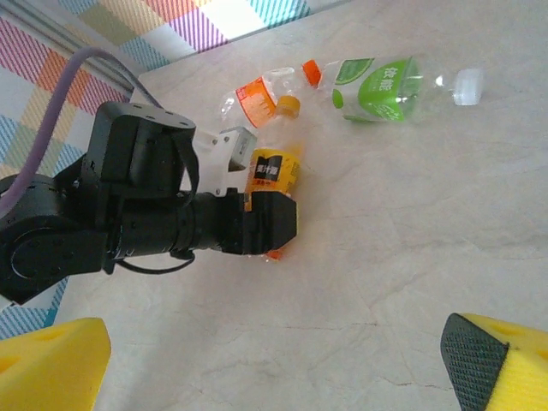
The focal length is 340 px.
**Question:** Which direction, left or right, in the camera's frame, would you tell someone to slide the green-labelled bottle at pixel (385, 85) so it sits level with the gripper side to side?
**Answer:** left

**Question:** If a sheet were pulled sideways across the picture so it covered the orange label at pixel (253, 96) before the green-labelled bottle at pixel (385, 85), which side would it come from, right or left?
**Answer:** left

